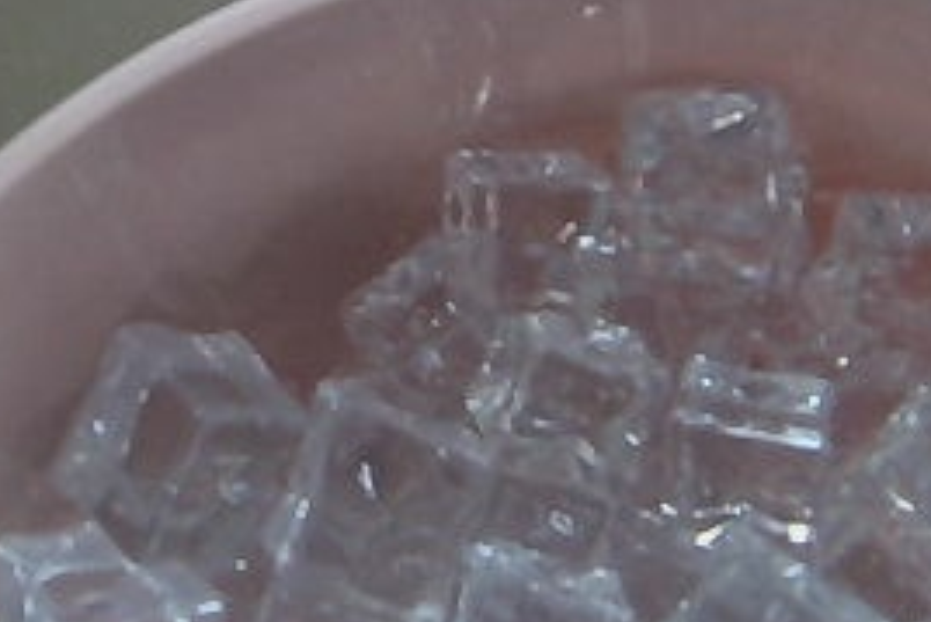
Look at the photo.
| gripper opening for the ice @ (182, 436) | 0.028 m |
| the ice @ (182, 436) depth estimate | 0.210 m |
